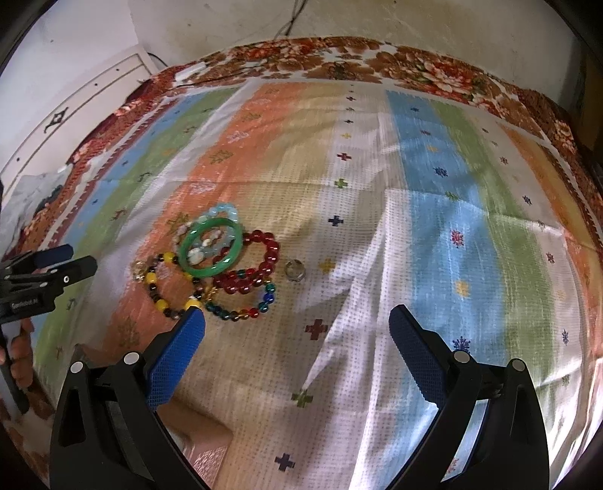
**Question:** What distance separates the spot at pixel (315,124) from the camera?
(A) 14.1 inches
(B) 30.8 inches
**Answer:** A

**Question:** Which is at a greater distance from the camera, the spot at pixel (117,265) or the spot at pixel (131,313)?
(A) the spot at pixel (117,265)
(B) the spot at pixel (131,313)
**Answer:** A

**Question:** i need the depth for the spot at pixel (235,164)
(A) 12.4 inches
(B) 18.6 inches
**Answer:** A

**Question:** Are the camera and the spot at pixel (332,361) separated by more than 3 inches?
(A) No
(B) Yes
**Answer:** B

**Question:** camera to the spot at pixel (262,287) distance pls
(A) 8.3 inches
(B) 3.8 inches
**Answer:** A

**Question:** Not the pixel distance, the real one: how far is the spot at pixel (131,313) from the spot at pixel (235,164)?
(A) 5.9 inches
(B) 9.6 inches
(C) 25.5 inches
(D) 15.7 inches
**Answer:** B

**Question:** Say whether the spot at pixel (279,256) is located less than 6 inches from the camera that shot this.
(A) Yes
(B) No
**Answer:** B

